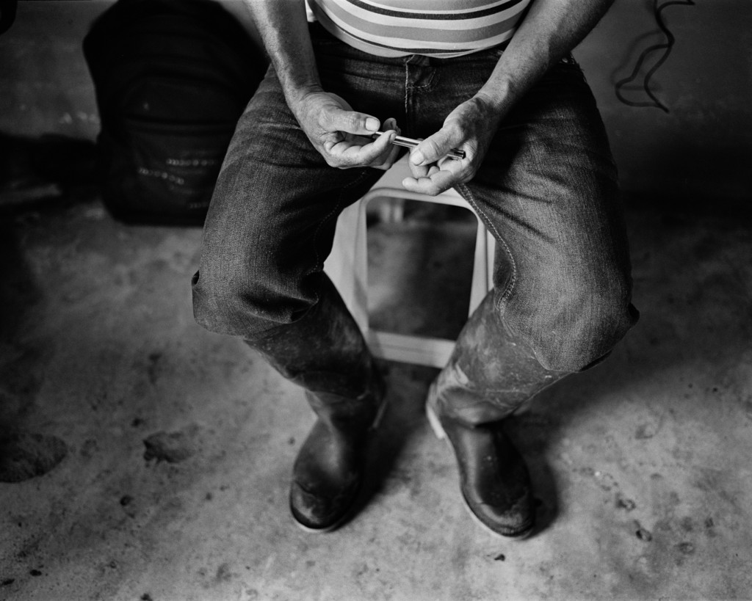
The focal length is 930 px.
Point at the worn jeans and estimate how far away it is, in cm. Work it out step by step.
Pixel: (506, 192)
Endpoints: (214, 195), (620, 213)
Size in pixels = √((620 - 214)² + (213 - 195)²) = 406 px
Physical size ≈ 54.8 cm
Depth = focal length × physical size / size in pixels = 930 × 54.8 / 406 = 125.5 cm
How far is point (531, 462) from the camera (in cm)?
155.3
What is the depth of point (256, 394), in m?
1.655
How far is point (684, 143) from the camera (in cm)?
180.8
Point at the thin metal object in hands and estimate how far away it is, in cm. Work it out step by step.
Pixel: (416, 142)
Endpoints: (371, 135), (464, 155)
Size in pixels = √((464 - 371)² + (155 - 135)²) = 95 px
Physical size ≈ 12.4 cm
Depth = focal length × physical size / size in pixels = 930 × 12.4 / 95 = 121.4 cm
